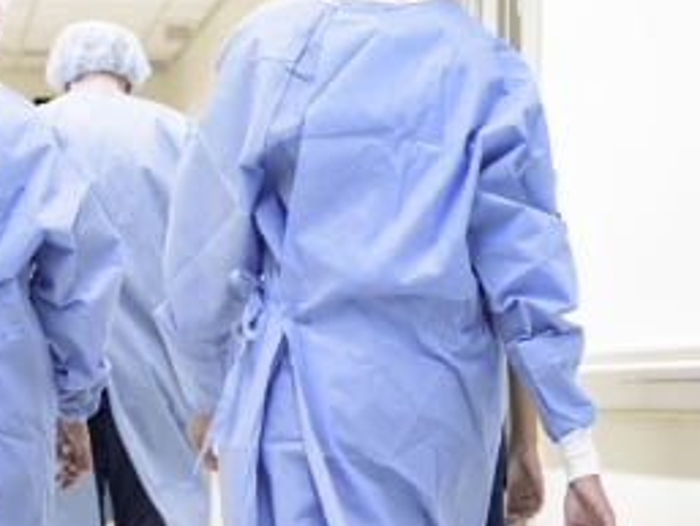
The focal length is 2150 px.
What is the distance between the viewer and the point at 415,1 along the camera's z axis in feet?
9.25

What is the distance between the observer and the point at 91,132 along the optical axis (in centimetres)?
458

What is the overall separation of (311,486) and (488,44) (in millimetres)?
621

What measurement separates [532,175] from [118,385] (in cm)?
192

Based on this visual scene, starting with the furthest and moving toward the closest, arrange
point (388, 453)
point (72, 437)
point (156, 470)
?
point (156, 470), point (72, 437), point (388, 453)

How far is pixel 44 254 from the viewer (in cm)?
343

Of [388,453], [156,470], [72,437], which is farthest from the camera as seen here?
[156,470]

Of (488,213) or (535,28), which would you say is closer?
(488,213)

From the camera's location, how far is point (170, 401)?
14.8 ft

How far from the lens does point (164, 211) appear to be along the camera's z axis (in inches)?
179

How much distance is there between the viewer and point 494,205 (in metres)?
2.71

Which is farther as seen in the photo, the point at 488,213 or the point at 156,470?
the point at 156,470

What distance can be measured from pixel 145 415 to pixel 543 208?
1930 millimetres

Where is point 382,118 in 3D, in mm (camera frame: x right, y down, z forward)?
(40, -180, 2710)

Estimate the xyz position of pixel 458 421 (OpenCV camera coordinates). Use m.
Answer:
(0.13, 0.20, 2.69)

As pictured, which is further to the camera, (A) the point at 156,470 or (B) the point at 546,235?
(A) the point at 156,470

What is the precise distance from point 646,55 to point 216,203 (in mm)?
1537

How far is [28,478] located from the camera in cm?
335

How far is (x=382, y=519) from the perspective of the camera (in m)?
2.63

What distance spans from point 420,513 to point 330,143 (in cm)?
48

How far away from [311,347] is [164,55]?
30.3 feet

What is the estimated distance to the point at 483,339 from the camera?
9.00ft

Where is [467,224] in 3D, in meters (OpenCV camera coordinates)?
(0.14, -0.05, 2.69)
